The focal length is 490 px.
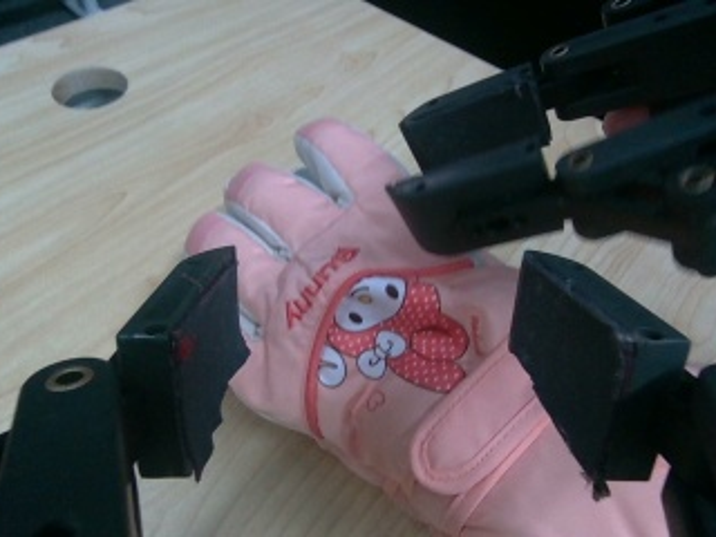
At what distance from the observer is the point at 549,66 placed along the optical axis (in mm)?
139

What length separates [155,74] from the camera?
0.34 metres

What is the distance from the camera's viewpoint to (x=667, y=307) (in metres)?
0.27

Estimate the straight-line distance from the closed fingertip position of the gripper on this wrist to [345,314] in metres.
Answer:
0.04

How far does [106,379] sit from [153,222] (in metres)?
0.22

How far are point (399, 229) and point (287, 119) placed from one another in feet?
0.65

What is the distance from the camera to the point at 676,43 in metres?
0.12

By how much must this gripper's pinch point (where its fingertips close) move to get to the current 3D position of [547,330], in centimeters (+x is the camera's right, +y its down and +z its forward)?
(3.1, 0.4, -2.3)

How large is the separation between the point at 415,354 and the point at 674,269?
0.744 ft

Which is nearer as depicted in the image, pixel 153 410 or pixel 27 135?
pixel 153 410

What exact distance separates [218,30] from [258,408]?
0.34 meters

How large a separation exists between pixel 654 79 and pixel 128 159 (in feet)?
0.89

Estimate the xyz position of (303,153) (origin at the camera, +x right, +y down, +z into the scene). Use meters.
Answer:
(-0.023, -0.047, 0.197)

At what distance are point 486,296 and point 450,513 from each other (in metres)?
0.06

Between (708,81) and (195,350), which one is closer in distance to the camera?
(195,350)

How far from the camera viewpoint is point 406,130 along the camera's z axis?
0.492ft

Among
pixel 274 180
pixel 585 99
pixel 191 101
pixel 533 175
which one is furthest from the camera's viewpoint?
pixel 191 101

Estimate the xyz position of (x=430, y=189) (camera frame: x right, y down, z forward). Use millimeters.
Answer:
(17, -19, 118)

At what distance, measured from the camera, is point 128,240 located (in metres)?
0.25

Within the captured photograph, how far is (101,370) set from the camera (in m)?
0.07

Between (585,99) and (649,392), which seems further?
(585,99)

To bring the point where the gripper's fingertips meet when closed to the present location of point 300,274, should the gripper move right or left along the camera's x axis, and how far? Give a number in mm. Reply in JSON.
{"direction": "left", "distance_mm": 23}

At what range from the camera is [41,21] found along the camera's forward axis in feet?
4.55

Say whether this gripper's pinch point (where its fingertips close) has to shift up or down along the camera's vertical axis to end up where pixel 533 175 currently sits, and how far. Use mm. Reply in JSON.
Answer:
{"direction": "up", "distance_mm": 29}

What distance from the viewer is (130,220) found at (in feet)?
0.86

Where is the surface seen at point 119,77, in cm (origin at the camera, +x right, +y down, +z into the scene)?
(-17.1, -13.7, 33.9)

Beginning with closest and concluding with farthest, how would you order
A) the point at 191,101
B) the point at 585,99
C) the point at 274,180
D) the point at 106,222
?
the point at 585,99 → the point at 274,180 → the point at 106,222 → the point at 191,101
